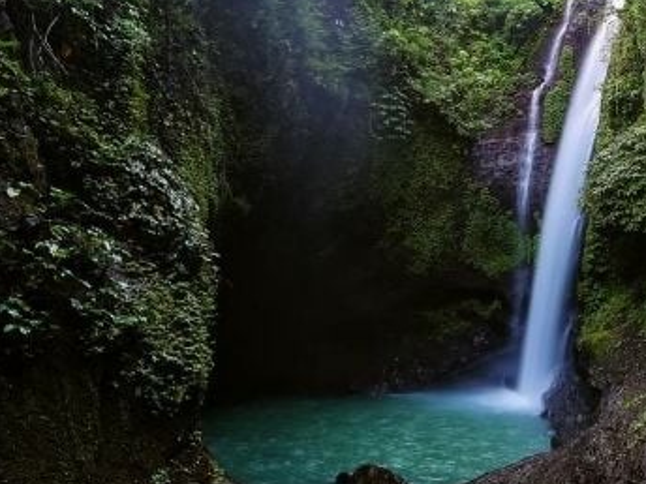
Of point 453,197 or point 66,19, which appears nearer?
point 66,19

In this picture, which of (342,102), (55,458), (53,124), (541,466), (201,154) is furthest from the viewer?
(342,102)

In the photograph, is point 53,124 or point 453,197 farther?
point 453,197

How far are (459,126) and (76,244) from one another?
11509mm

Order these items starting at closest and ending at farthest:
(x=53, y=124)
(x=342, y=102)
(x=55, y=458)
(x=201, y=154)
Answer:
(x=55, y=458), (x=53, y=124), (x=201, y=154), (x=342, y=102)

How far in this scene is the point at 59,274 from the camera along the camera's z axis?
5.88 metres

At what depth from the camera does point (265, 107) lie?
13163mm

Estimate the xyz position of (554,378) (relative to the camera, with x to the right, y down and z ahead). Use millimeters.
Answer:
(4872, 2854, 14085)

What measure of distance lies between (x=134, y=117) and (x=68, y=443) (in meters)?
3.99

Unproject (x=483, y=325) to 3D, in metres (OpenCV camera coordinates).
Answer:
(3.93, 2.04, 16.64)

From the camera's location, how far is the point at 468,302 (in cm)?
1671

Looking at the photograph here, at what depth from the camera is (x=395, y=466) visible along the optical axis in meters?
11.4

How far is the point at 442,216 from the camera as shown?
16.1m

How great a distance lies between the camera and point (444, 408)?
15.1 metres

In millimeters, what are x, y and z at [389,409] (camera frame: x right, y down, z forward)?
(1512, 3749, 15330)

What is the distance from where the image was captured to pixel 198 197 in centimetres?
987

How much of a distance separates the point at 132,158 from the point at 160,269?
1158mm

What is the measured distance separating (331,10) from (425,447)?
27.5ft

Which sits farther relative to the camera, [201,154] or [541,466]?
[201,154]

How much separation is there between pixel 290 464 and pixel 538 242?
7.60 meters

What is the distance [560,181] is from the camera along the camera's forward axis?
1535 centimetres

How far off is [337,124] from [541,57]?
22.1 feet

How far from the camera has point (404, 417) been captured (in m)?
14.6
